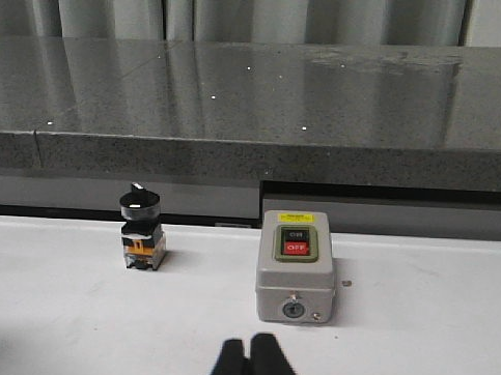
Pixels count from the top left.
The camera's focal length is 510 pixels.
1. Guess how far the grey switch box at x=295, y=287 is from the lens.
About 37.5 centimeters.
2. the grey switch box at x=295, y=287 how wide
About 5.6 centimeters.
